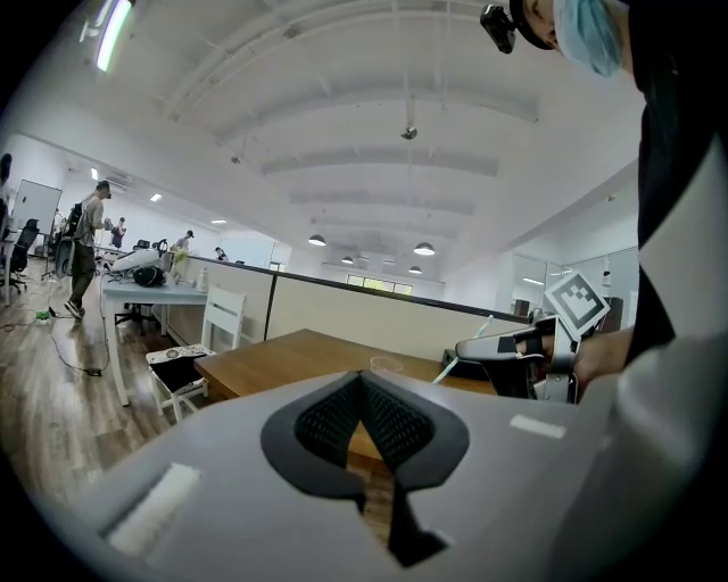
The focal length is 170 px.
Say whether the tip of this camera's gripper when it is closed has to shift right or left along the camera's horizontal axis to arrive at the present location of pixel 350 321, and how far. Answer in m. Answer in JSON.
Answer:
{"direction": "left", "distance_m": 0.066}

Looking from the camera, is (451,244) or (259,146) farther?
(451,244)

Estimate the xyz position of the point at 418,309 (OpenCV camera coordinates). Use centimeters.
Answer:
(27.2, 10.1, 80.9)

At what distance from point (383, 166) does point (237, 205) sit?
11.946 feet

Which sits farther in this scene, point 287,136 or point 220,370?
point 287,136

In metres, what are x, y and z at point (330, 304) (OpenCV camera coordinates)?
(-0.170, 0.080, 0.909)

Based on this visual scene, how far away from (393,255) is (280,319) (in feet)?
19.787

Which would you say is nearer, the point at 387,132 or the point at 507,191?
the point at 387,132

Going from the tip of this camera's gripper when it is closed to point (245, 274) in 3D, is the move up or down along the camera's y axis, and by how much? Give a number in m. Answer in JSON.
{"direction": "up", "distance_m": 0.155}

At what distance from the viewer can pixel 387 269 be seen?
6.611 meters

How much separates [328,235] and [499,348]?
685.1 centimetres

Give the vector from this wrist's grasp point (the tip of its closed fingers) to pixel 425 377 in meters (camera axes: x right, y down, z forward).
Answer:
(0.227, 0.275, 0.461)

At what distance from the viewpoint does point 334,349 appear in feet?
2.324

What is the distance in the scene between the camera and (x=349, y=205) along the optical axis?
478.7 centimetres

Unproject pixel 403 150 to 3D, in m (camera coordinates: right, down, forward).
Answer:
(0.794, -2.688, 2.748)

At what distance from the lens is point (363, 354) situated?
72.5 centimetres

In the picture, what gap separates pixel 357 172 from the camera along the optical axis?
350.3 cm

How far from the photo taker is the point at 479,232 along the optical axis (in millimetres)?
4038

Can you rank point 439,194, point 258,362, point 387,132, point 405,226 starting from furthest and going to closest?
point 405,226, point 439,194, point 387,132, point 258,362

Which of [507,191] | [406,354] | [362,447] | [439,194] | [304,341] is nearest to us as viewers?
[362,447]

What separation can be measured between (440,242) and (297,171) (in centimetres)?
496.6

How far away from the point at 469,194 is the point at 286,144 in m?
4.253

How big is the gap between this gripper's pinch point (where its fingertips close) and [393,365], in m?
0.344

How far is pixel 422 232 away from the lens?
5412mm

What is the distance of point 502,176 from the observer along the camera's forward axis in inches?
100.29

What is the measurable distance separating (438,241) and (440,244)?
20.7 centimetres

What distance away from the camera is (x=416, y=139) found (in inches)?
95.07
